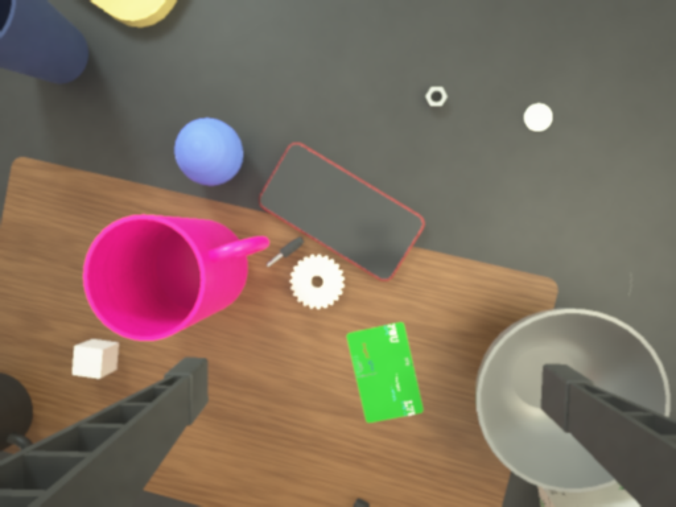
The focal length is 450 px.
- the phone at (341, 211) camera range: 15.9 in
- the nut at (436, 91) camera range: 15.7 in
- direct distance the mug at (164, 273)–point (626, 362): 16.1 in
